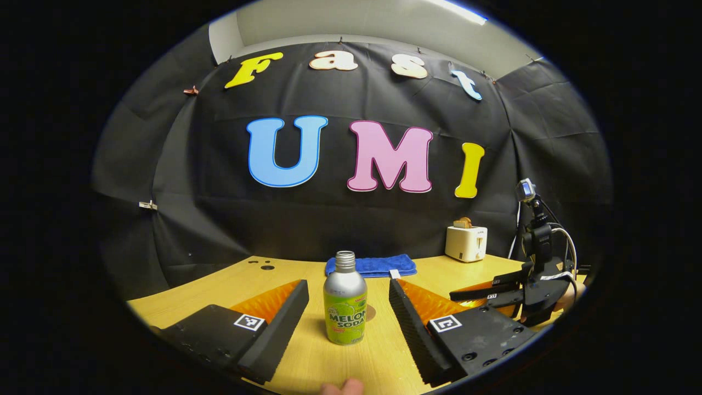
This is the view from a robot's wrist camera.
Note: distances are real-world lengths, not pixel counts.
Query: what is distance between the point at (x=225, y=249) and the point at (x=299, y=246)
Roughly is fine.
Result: Around 36 cm, point to point.
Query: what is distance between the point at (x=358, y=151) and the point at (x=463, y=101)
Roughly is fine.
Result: Around 71 cm, point to point.
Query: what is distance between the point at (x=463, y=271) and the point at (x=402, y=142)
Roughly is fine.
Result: Around 62 cm, point to point.
